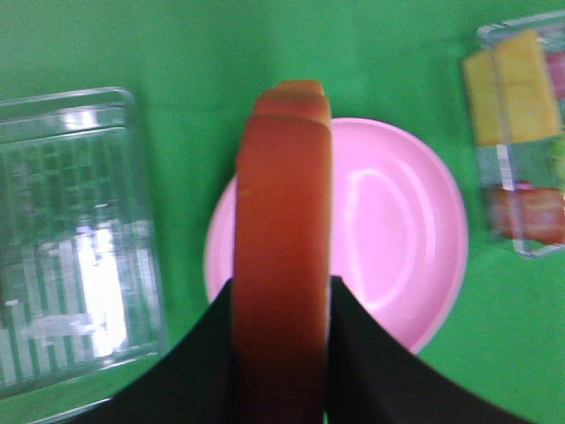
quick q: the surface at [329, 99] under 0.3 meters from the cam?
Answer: No
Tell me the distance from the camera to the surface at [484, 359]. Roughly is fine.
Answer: 0.40 meters
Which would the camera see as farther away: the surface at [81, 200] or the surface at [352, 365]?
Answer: The surface at [81, 200]
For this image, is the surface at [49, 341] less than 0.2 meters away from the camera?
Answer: No
